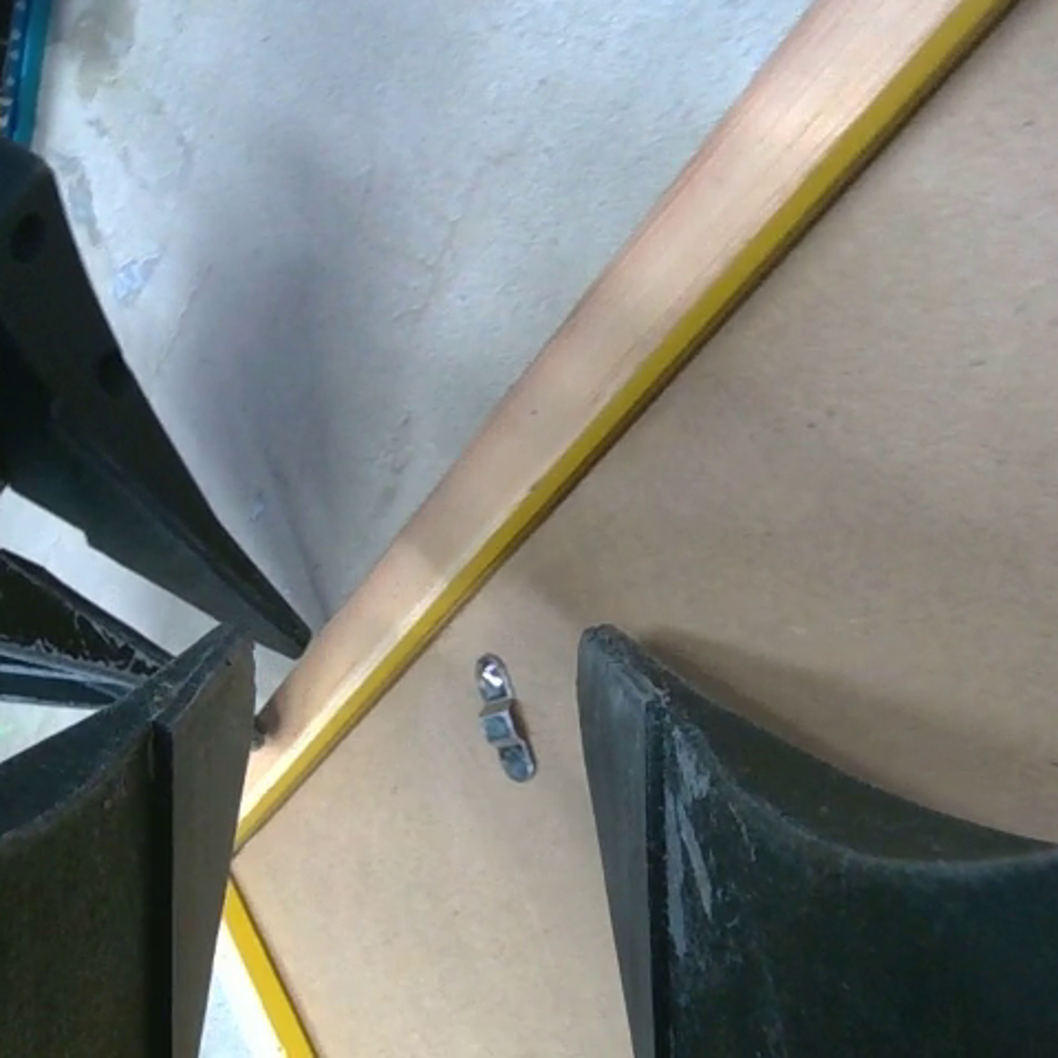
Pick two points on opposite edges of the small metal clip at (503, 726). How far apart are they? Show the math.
Actual size ~ 2.4 cm
Opposite edges: (483, 658), (519, 780)
Size in pixels = sqrt((519 - 483)**2 + (780 - 658)**2) = 127 px
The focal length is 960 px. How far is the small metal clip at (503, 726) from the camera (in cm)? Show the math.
Depth = focal length * actual size / size in pixels = 960 * 2.4 / 127 = 18.1 cm
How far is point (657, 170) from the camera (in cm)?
15.1
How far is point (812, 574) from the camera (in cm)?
13.6
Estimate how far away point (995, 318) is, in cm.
11.6
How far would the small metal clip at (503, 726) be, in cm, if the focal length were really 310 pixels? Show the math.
Depth = focal length * actual size / size in pixels = 310 * 2.4 / 127 = 5.9 cm
